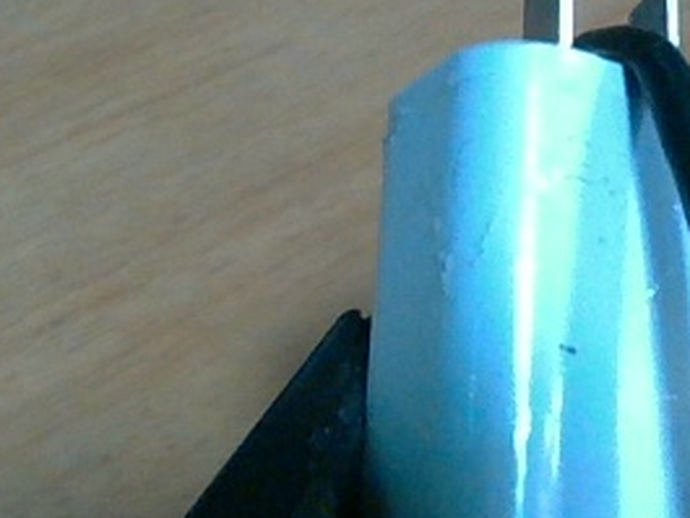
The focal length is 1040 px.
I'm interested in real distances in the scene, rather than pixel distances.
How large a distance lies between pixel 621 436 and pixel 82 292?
117mm

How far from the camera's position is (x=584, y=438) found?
2.99 inches

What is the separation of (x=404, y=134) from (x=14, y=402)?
0.094 metres

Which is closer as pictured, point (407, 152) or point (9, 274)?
point (407, 152)

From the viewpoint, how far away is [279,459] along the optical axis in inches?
3.23

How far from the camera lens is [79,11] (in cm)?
22.2

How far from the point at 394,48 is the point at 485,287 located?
0.144 metres

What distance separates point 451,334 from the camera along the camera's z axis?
80 mm

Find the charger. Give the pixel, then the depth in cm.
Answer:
(581, 347), 7.8 cm

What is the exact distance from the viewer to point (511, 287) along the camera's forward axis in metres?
0.079

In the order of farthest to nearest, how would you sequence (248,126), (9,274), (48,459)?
(248,126)
(9,274)
(48,459)

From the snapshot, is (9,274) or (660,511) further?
(9,274)

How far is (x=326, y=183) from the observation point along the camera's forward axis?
191mm

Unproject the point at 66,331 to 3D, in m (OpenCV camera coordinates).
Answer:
(-0.043, 0.011, 0.170)

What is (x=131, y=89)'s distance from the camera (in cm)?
20.7

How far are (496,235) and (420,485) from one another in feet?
0.064

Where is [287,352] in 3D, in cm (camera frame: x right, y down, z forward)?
(-0.9, 1.4, 16.8)

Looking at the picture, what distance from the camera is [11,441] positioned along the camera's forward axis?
0.158 meters
